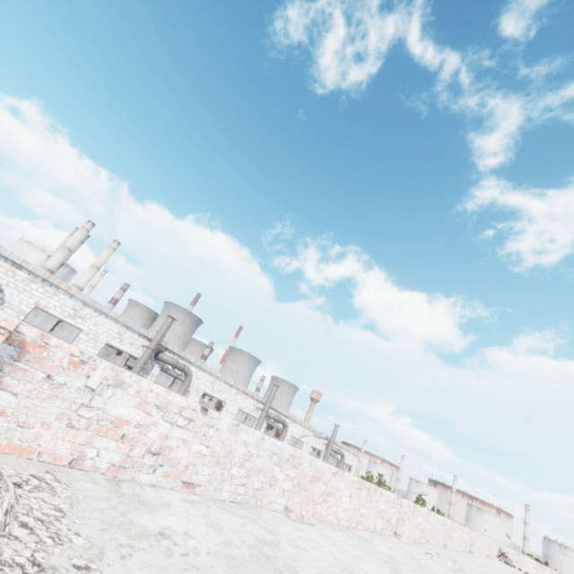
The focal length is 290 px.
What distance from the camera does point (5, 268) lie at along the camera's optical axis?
1598 centimetres

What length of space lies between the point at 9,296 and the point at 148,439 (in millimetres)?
19538

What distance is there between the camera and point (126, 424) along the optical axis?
8.51 ft

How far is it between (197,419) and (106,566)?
1644mm

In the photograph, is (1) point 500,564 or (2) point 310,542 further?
(1) point 500,564

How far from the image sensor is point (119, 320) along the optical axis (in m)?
19.8

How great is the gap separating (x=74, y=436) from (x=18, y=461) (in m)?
0.35

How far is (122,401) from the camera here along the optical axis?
2.57 metres

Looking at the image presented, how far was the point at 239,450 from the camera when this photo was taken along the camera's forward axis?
3.50m

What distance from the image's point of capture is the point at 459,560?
8.05 metres

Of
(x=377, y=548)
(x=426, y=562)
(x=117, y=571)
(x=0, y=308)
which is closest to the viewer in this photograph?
(x=117, y=571)

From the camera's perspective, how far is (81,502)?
74.8 inches

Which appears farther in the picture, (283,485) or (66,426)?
(283,485)

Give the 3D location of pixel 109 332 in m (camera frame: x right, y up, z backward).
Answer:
(-12.12, -3.10, -19.64)

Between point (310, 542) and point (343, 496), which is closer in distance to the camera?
point (310, 542)

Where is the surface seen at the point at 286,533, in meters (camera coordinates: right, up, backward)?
(-0.01, -2.82, -3.28)

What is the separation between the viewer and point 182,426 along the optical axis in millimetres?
2973

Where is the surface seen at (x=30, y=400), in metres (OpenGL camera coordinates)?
(-1.90, -0.84, -2.12)

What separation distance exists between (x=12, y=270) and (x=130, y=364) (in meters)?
58.1

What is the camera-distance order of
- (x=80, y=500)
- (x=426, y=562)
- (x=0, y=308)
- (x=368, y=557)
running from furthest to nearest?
(x=0, y=308) → (x=426, y=562) → (x=368, y=557) → (x=80, y=500)

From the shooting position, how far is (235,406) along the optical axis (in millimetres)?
27125

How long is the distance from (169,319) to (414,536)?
1887cm

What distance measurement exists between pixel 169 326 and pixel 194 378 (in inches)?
223
